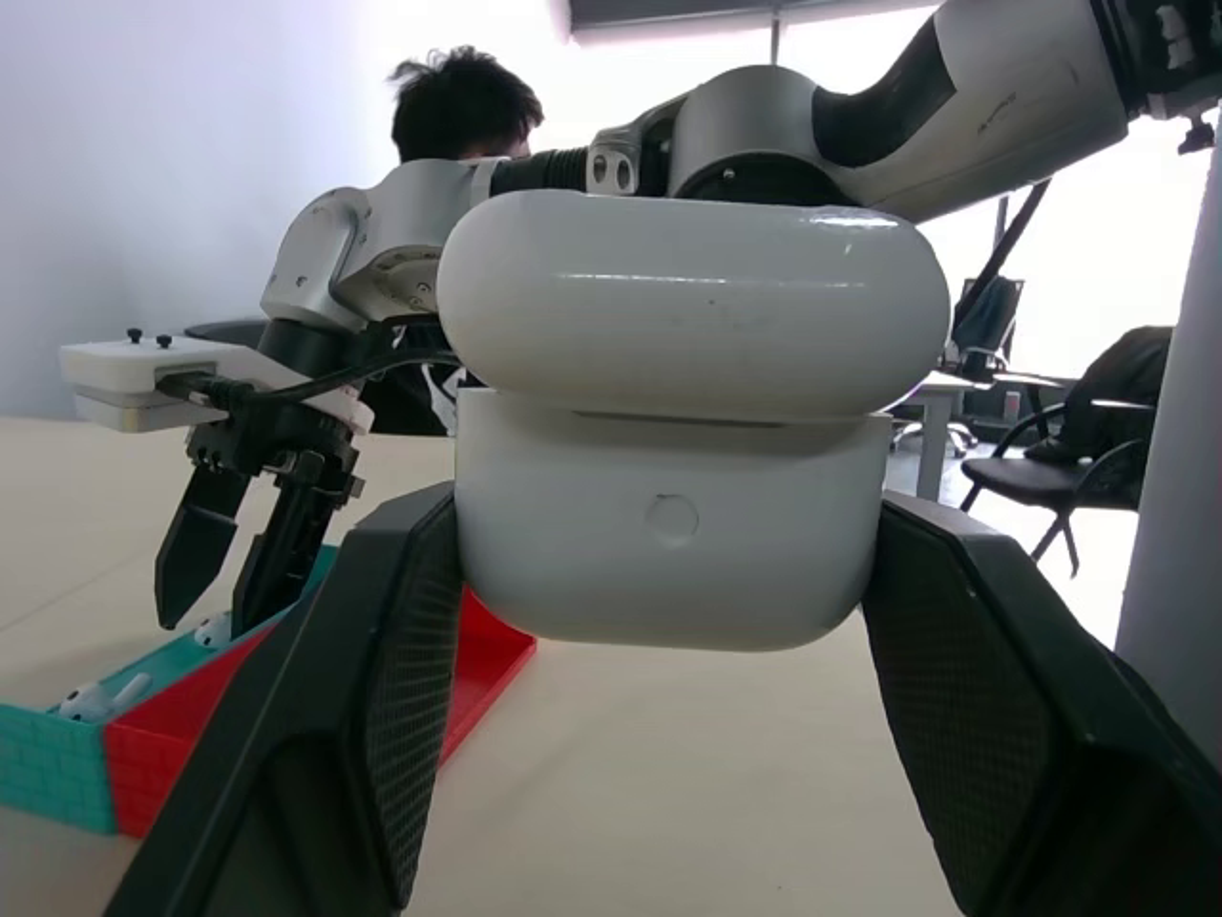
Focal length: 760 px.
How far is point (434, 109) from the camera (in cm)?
97.5
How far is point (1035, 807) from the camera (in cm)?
6.1
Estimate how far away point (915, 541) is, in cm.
8.2
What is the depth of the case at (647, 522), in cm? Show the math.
Physical size ~ 4.9 cm
Endpoints: (458, 510), (876, 538)
Apparent size = sqrt((876 - 458)**2 + (538 - 510)**2) = 419 px
Depth = focal length * physical size / apparent size = 760 * 4.9 / 419 = 8.9 cm
